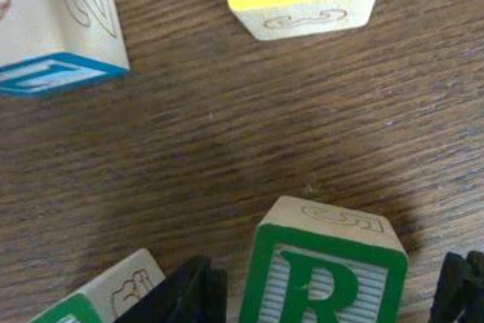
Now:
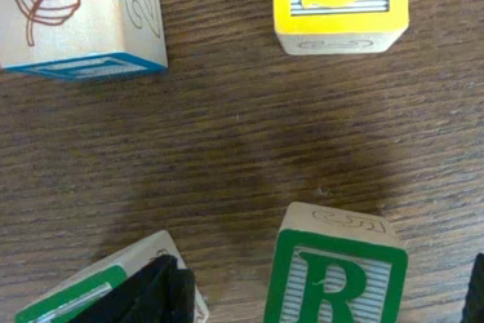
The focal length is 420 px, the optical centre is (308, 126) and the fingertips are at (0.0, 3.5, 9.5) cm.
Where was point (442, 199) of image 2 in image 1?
[447, 183]
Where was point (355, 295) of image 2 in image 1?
[344, 303]
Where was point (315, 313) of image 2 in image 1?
[297, 322]
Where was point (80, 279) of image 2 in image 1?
[42, 313]
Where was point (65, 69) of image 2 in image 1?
[9, 80]
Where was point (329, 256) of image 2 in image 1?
[315, 257]
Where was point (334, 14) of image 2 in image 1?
out of view
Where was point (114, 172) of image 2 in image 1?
[84, 190]
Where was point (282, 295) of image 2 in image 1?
[259, 300]
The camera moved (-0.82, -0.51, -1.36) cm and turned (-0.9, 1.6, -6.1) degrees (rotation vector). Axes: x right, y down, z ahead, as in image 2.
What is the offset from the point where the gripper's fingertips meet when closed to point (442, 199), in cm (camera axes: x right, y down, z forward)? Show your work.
In image 1: (447, 183)
Lens distortion: small
Without the rotation = (447, 183) rotated by (0.9, -1.6, 6.1) degrees = (427, 190)
Parallax in x = 427 − 442 = -15 px
Pixels from centre = 427 − 308 = 119 px
Depth = (focal length × move right − pixels from centre × move ahead) / parallax = (420 × (-0.82) − 119 × (-1.36)) / (-15) = (-344.4 − (-161.84)) / (-15) = -182.56 / (-15) = 12.2 cm
Right of the camera = (x − centre x) × depth / focal length = (442 − 308) × 12.2 / 420 = 3.9 cm
Down from the camera = (y − centre y) × depth / focal length = (199 − 126) × 12.2 / 420 = 2.1 cm
From the fingertips = (right, down, depth) − fingertips = (3.9, 2.1, 12.2) − (0.0, 3.5, 9.5) = (3.9, -1.4, 2.7) cm
Is that point where the fingertips would close? no
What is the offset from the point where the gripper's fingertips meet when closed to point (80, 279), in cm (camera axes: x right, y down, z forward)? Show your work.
In image 1: (42, 313)
Lens distortion: small
Without the rotation = (42, 313) rotated by (0.9, -1.6, 6.1) degrees = (9, 278)
Parallax in x = 9 − 80 = -71 px
Pixels from centre = 9 − 308 = -299 px
Depth = (focal length × move right − pixels from centre × move ahead) / parallax = (420 × (-0.82) − (-299) × (-1.36)) / (-71) = (-344.4 − 406.64) / (-71) = -751.04 / (-71) = 10.6 cm
Right of the camera = (x − centre x) × depth / focal length = (80 − 308) × 10.6 / 420 = -5.8 cm
Down from the camera = (y − centre y) × depth / focal length = (279 − 126) × 10.6 / 420 = 3.9 cm
From the fingertips = (right, down, depth) − fingertips = (-5.8, 3.9, 10.6) − (0.0, 3.5, 9.5) = (-5.8, 0.4, 1.1) cm
Is that point where the fingertips would close? no
